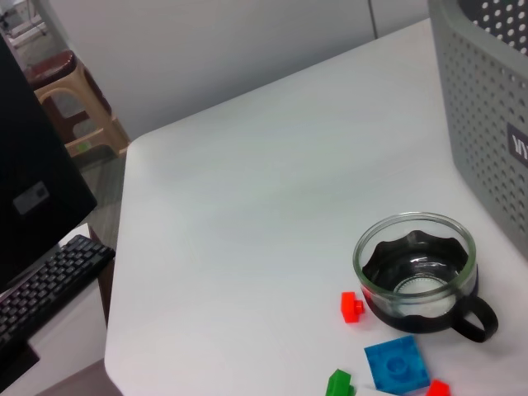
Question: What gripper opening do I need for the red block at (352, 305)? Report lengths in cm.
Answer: Looks like 1.6 cm.

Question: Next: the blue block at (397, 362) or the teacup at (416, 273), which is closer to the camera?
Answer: That would be the blue block.

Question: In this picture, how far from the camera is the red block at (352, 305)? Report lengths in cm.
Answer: I'd say 34.5 cm.

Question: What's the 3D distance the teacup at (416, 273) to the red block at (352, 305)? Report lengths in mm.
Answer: Best guess: 53 mm.

